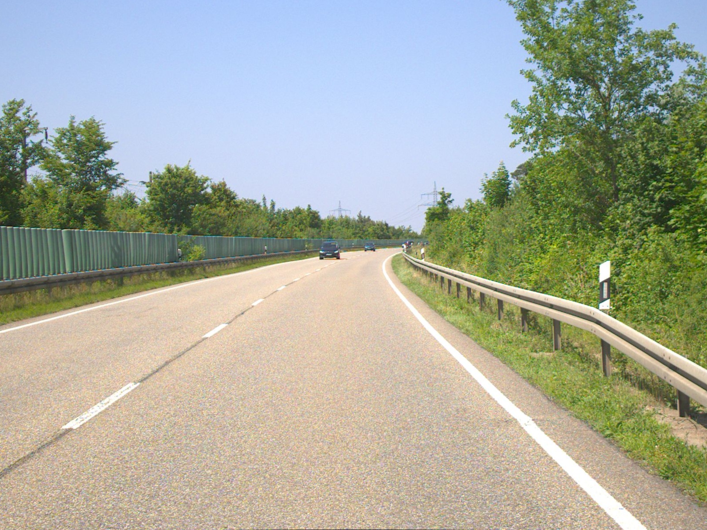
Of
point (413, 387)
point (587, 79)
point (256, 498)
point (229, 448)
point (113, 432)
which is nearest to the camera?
point (256, 498)

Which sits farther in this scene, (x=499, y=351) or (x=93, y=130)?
(x=93, y=130)

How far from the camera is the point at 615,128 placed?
3488 cm

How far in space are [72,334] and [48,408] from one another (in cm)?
1199

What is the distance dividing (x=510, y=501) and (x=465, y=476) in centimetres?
107

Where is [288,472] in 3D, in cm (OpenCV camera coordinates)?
(-44, 139, 1022)

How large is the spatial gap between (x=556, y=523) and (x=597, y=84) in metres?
28.9

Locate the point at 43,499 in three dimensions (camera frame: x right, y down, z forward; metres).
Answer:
(-1.83, 1.38, 8.96)

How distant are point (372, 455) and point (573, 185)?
31.5 m

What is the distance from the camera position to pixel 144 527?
321 inches

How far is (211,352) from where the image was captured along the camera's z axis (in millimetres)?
20812

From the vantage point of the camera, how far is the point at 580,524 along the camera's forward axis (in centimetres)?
832

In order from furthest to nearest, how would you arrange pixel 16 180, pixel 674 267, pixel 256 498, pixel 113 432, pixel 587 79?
1. pixel 16 180
2. pixel 587 79
3. pixel 674 267
4. pixel 113 432
5. pixel 256 498

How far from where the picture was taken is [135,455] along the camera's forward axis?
1085 centimetres

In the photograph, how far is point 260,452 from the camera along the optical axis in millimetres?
11025

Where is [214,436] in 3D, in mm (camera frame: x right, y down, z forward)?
(-1102, 1349, 11999)

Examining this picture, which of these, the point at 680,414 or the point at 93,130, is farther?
the point at 93,130

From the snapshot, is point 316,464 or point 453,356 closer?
point 316,464

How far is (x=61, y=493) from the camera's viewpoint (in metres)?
9.22

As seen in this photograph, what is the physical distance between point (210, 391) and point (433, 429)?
361 centimetres

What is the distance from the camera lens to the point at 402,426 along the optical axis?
41.8 ft

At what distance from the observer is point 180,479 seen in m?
9.79

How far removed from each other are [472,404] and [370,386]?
194 centimetres
